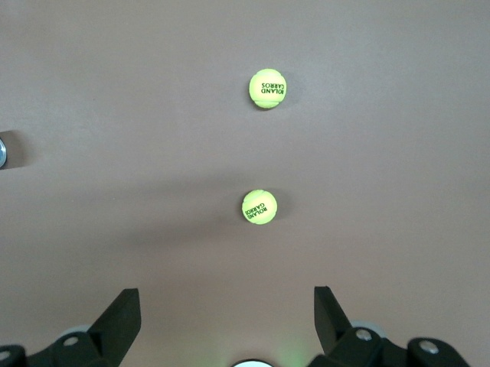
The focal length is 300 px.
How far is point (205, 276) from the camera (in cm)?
64.9
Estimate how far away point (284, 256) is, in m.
0.637
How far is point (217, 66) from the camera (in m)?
0.568
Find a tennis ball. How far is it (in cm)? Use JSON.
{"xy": [268, 83], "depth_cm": 51.3}
